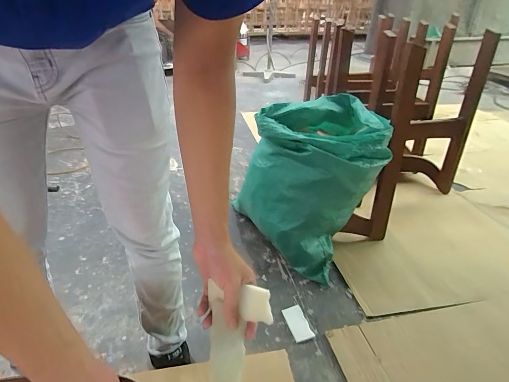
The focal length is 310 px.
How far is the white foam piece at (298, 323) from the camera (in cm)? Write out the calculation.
Endpoints: (290, 307), (306, 340)
Actual size ≈ 11.6 cm
Size in the image = √((306 − 290)² + (340 − 307)²) = 37 px
Distance = focal length × actual size / size in the image = 310 × 11.6 / 37 = 97.2 cm
